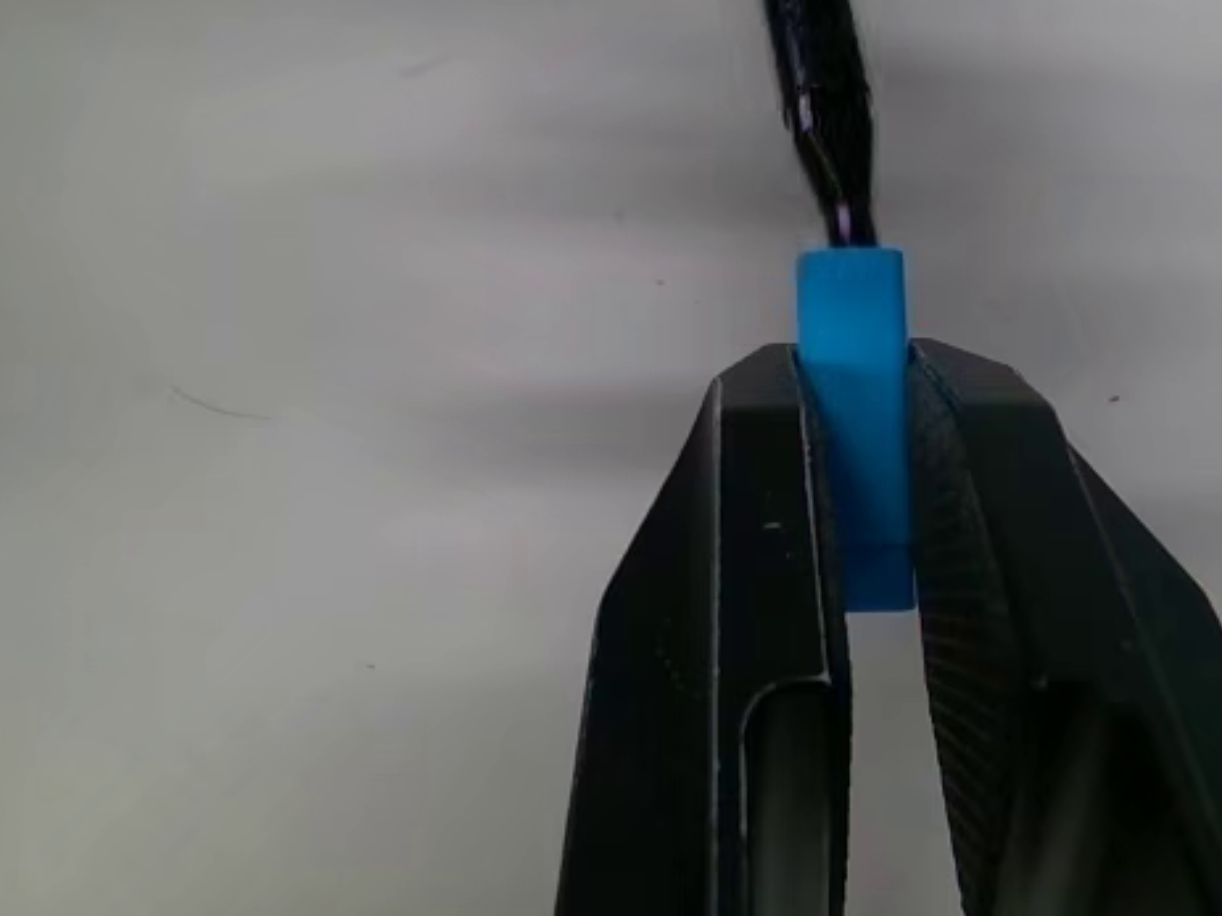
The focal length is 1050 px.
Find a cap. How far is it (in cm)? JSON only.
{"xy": [851, 384], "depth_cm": 9.3}
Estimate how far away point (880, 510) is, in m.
0.090
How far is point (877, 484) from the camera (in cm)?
9.0
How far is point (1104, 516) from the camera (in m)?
0.068
